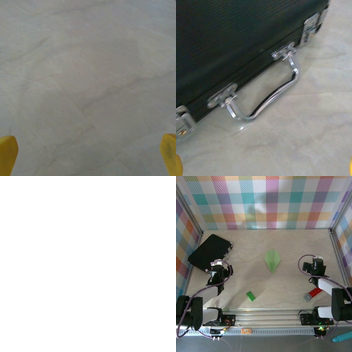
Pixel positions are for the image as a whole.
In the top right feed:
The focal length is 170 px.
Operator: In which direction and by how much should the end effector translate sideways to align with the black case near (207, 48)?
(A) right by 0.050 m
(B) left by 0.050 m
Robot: B
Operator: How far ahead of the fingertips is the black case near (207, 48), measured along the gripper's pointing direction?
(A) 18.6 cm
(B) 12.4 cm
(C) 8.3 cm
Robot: C
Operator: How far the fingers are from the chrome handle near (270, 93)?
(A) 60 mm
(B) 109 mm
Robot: B
